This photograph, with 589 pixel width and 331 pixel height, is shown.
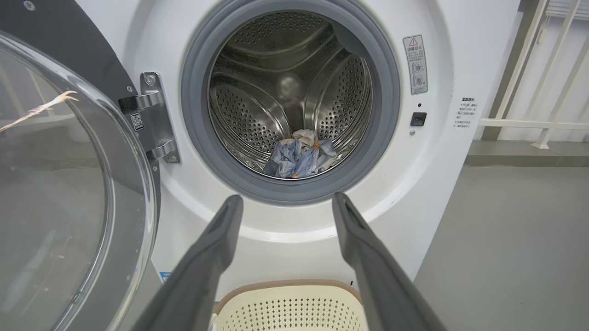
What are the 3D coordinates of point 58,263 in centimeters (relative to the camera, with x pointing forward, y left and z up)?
(19.7, 21.8, -9.5)

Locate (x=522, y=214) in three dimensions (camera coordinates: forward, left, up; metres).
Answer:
(0.821, -0.877, -0.205)

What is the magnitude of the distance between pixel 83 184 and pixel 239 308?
14.21 inches

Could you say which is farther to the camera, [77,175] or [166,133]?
[166,133]

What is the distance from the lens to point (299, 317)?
47.3 centimetres

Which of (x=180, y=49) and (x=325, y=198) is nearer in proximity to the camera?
(x=180, y=49)

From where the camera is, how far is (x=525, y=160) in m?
1.157

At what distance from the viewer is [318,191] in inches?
15.88

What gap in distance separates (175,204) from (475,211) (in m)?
1.016

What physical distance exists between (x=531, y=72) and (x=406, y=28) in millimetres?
1332

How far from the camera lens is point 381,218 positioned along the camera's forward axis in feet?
1.354

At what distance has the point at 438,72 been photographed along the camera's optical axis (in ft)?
1.004

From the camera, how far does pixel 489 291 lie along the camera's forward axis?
1.807 feet

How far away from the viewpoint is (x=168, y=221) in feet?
1.286

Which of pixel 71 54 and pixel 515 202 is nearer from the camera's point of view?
pixel 71 54

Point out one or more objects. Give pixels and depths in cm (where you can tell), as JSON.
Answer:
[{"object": "washing machine door", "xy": [55, 183]}, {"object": "basket", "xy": [290, 307], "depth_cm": 46.2}, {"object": "steel drum", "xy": [270, 67]}]

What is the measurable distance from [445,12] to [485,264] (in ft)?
2.315

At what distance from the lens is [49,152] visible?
0.178 metres
